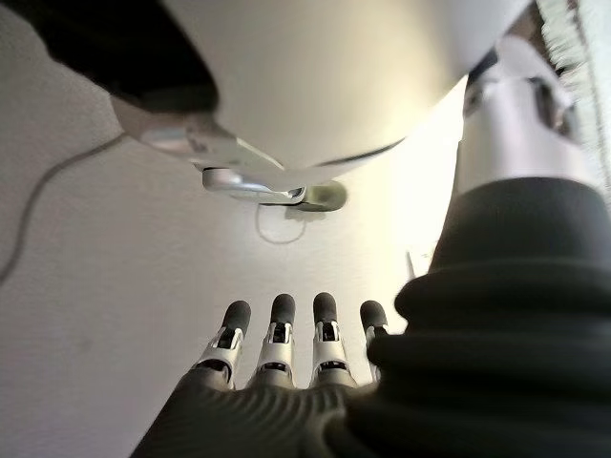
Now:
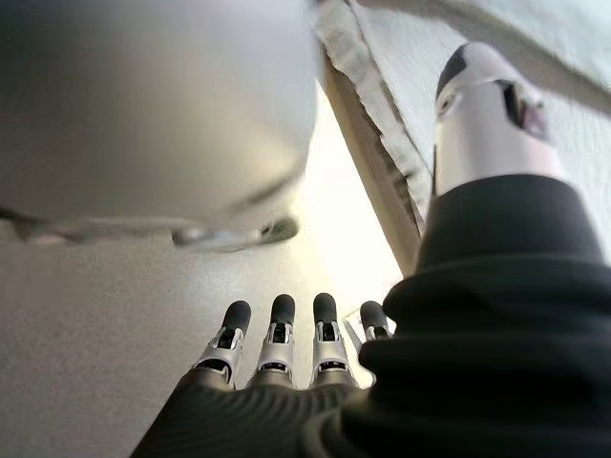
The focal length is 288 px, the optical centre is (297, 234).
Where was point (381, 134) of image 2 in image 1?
[546, 25]
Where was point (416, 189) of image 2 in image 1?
[569, 91]
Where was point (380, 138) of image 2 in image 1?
[542, 31]
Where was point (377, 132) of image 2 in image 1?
[541, 23]
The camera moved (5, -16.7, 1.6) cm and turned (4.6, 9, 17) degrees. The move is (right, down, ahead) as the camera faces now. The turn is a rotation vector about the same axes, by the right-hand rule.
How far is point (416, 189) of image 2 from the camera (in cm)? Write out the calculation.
Match in image 1: (569, 91)
Lens distortion: small
With the camera's turn undone = (569, 91) rotated by (-4.6, -9, -17) degrees = (445, 76)
Shift in y = 76 - 189 = -113 px
Pixels from centre = 76 - 234 = -158 px
Depth = (focal length * move down - pixels from centre * move ahead) / shift = (288 * (-16.7) - (-158) * 1.6) / (-113) = (-4809.6 - (-252.8)) / (-113) = -4556.8 / (-113) = 40.3 cm
